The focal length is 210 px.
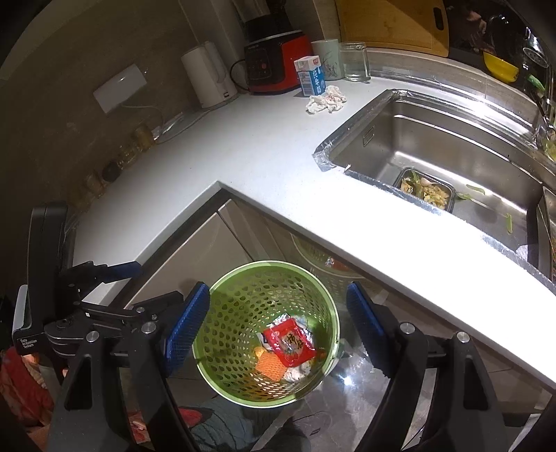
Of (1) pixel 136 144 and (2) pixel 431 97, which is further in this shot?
(1) pixel 136 144

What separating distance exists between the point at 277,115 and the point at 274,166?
208 mm

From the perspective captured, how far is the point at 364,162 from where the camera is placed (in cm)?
42.3

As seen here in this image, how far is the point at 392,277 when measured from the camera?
0.170 metres

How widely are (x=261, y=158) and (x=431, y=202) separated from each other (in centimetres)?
41.3

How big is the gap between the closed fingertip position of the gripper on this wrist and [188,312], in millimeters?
60

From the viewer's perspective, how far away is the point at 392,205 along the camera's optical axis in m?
0.214

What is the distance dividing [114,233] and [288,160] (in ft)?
1.277

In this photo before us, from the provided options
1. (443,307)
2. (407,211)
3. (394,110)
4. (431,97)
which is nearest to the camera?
(443,307)

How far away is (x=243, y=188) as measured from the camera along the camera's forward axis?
1.001 feet

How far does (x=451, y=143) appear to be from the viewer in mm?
383

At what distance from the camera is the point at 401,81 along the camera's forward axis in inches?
17.33

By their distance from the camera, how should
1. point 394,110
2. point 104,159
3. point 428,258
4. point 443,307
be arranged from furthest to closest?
point 104,159 > point 394,110 > point 428,258 > point 443,307

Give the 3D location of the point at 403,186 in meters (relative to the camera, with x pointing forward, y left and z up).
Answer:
(0.487, -0.333, 0.113)

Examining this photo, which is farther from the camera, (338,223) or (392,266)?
(338,223)

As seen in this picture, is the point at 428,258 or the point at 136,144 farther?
the point at 136,144

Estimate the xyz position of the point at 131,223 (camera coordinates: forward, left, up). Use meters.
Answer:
(0.360, 0.296, 0.012)

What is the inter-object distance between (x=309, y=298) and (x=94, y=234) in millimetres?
566

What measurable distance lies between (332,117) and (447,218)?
0.962ft

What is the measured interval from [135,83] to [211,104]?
1.023ft

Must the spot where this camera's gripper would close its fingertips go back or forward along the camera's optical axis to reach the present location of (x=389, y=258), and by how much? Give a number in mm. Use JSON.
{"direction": "forward", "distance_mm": 52}

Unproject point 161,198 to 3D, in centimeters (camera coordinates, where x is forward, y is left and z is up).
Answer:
(37.1, 22.5, 5.9)

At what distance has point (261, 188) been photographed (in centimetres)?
29.3

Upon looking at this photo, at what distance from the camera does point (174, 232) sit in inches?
13.04

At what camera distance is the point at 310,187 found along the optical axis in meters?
0.267

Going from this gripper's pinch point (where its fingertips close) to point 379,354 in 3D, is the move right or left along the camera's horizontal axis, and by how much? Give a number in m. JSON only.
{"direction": "right", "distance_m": 0.041}

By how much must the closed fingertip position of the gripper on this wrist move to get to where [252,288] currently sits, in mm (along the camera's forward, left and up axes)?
(322, 56, -92)
